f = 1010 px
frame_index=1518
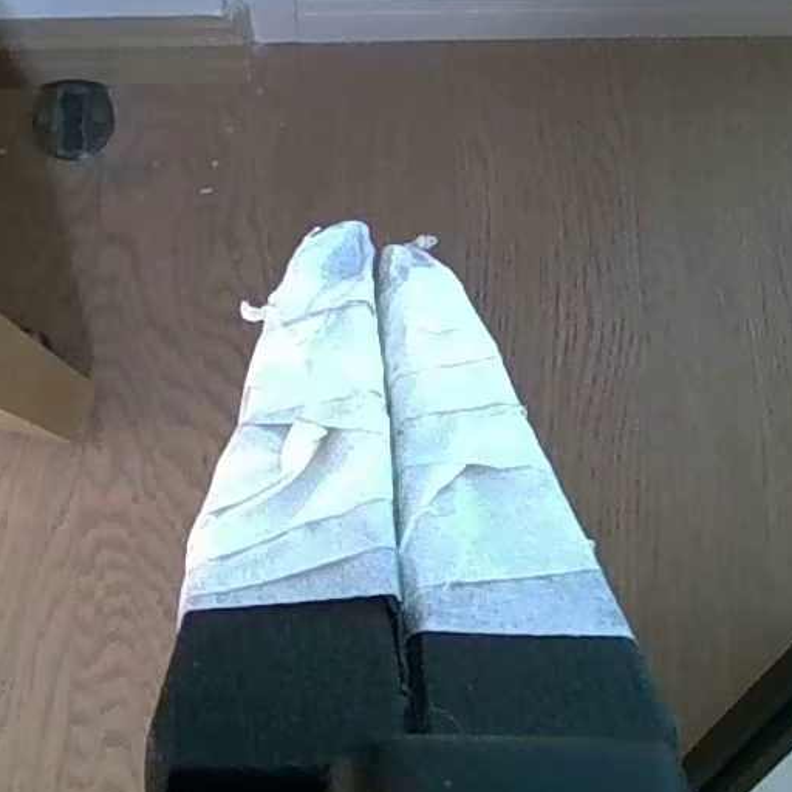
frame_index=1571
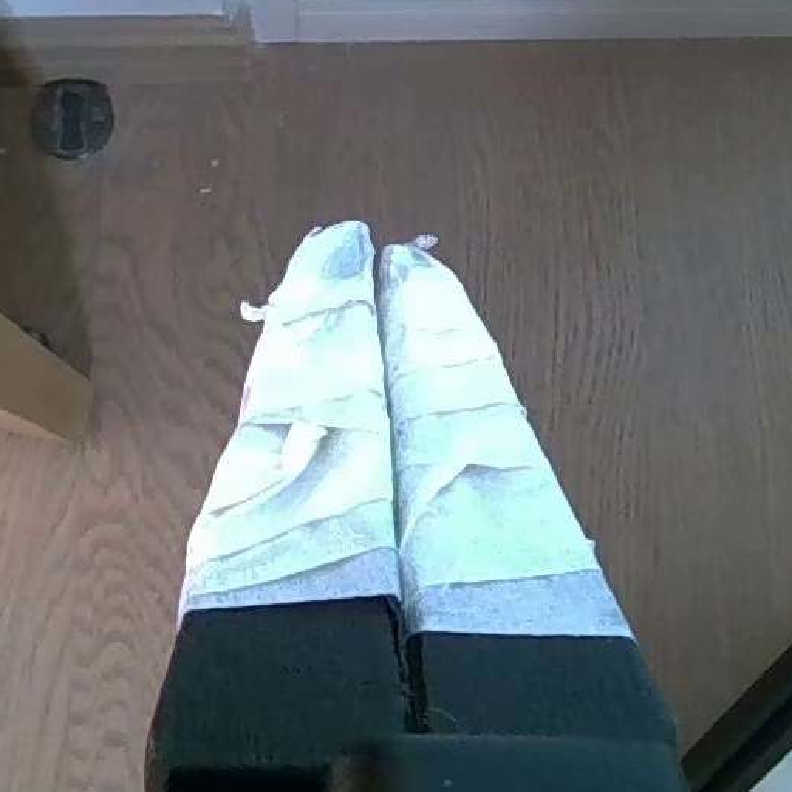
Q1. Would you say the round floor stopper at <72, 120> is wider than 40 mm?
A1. Yes

